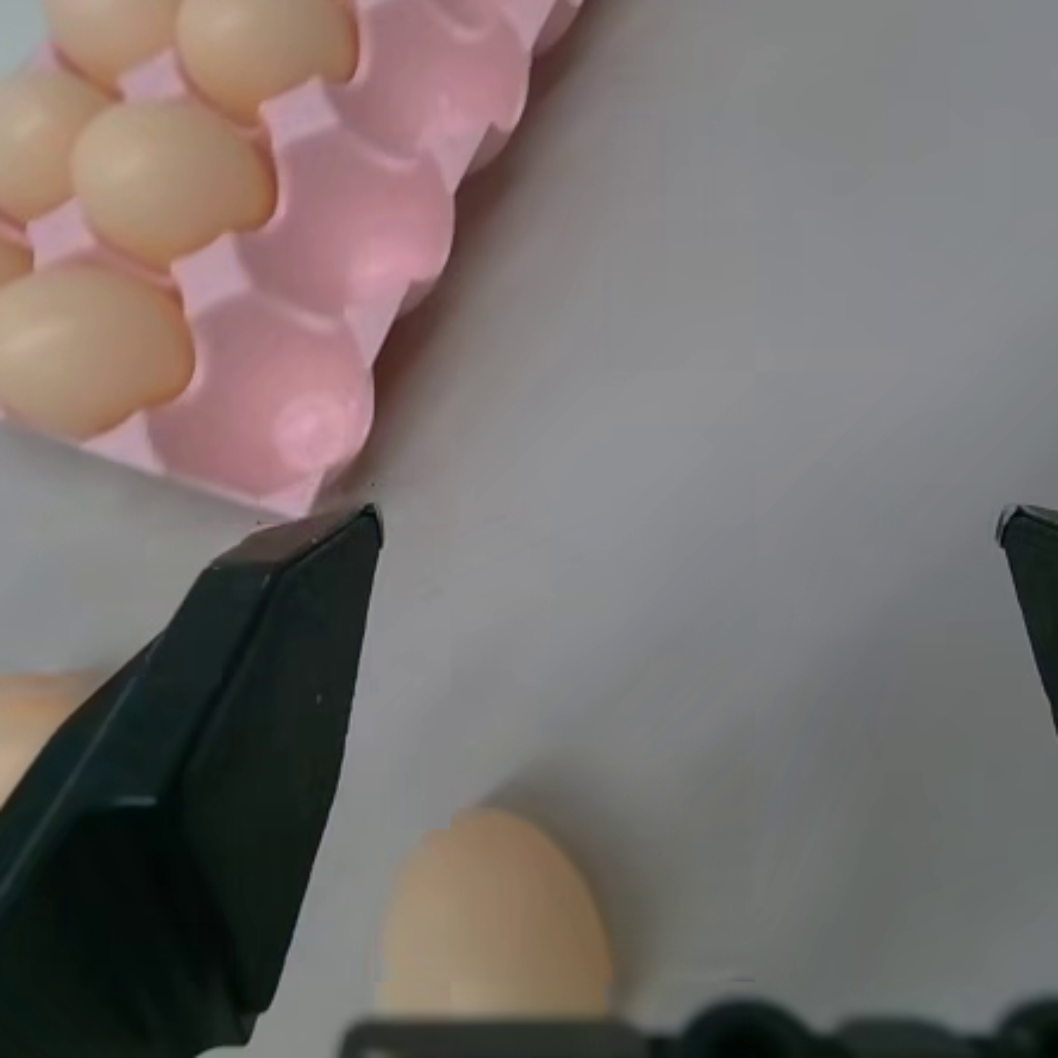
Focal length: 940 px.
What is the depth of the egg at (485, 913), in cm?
15.4
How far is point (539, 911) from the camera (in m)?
0.151
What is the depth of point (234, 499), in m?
0.204
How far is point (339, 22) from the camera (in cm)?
22.9
